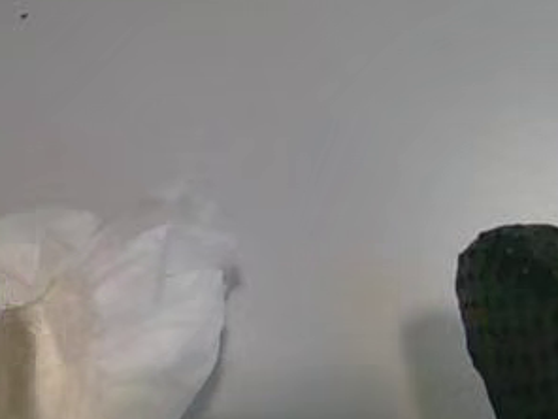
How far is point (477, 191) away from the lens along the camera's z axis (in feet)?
0.542

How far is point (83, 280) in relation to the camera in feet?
0.428

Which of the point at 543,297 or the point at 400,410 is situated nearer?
the point at 543,297

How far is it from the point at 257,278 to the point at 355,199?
0.093 ft

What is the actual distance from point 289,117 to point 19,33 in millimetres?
120

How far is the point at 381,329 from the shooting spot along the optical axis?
146 millimetres

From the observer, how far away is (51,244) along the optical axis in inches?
5.28

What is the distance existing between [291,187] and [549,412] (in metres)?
0.099

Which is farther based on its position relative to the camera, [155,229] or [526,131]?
[526,131]

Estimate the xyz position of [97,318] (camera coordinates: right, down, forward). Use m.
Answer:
(-0.031, 0.019, 0.127)

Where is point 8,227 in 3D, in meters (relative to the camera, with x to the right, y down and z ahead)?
(-0.051, 0.004, 0.137)

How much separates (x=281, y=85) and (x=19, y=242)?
0.093m

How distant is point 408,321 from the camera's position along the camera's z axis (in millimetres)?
146

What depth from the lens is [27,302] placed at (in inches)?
5.02

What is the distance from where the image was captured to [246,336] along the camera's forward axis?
0.151m

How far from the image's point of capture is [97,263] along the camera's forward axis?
0.133 m

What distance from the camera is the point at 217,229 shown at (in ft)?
0.563

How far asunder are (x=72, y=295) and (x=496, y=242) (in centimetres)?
7.0

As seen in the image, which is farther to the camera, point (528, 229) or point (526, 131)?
point (526, 131)

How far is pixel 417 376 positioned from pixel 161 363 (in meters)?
0.045

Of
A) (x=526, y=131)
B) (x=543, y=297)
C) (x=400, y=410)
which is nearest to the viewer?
(x=543, y=297)

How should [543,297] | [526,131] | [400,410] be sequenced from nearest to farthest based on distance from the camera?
[543,297] → [400,410] → [526,131]

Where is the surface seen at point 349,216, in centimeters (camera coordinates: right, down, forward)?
(1.4, 0.2, 16.7)
